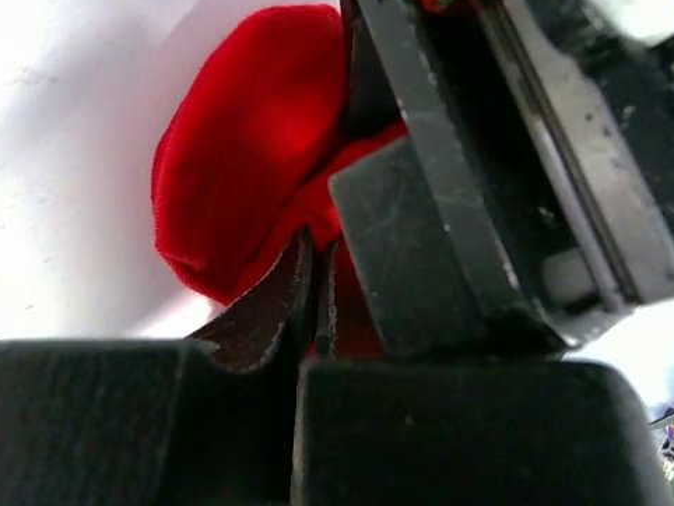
State whether the red fabric sock at (252, 146) appears left or right of the gripper. Left
How far ahead of the fingertips, along the gripper's axis, is the red fabric sock at (252, 146)? Report lengths in centimeters. Round it. About 1 cm
